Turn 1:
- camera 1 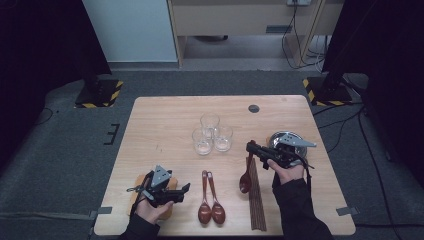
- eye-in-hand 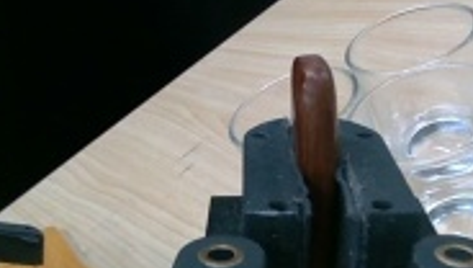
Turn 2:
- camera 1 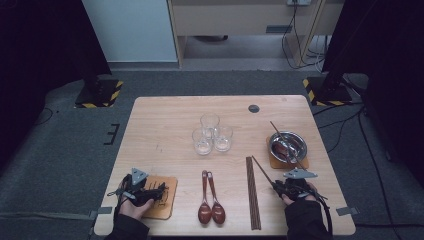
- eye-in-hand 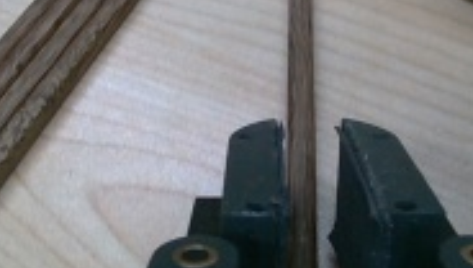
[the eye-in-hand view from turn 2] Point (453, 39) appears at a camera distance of 13.3 cm.
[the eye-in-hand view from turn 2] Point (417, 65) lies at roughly 13.1 cm from the camera.
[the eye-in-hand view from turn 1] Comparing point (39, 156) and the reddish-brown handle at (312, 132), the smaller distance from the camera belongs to the reddish-brown handle at (312, 132).
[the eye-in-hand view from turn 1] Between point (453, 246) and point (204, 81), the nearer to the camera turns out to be point (453, 246).
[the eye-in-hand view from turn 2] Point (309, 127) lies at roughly 10.8 cm from the camera.
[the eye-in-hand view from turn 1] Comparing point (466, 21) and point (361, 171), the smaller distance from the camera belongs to point (361, 171).
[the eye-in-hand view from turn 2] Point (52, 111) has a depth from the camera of 13.7 cm.
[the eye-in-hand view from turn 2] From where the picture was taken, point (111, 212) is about 12.5 cm away.
